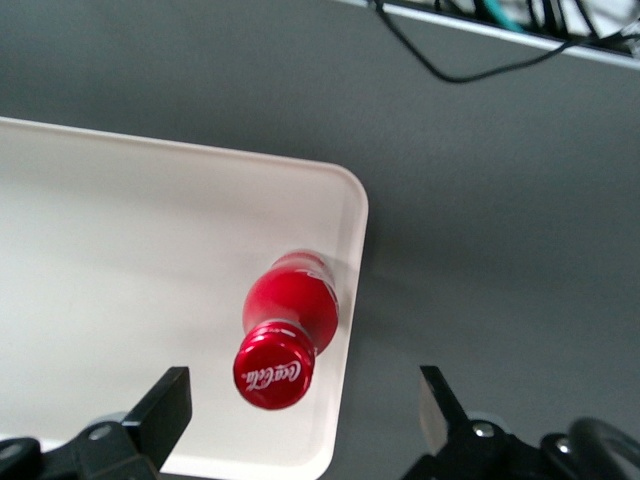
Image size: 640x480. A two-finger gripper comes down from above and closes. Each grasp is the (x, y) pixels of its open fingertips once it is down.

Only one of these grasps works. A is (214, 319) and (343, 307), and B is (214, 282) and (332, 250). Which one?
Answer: A

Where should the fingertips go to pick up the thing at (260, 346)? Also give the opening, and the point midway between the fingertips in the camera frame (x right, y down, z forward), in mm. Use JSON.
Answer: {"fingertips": [[223, 330], [336, 359]], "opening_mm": 53, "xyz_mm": [-20, 48, 175]}

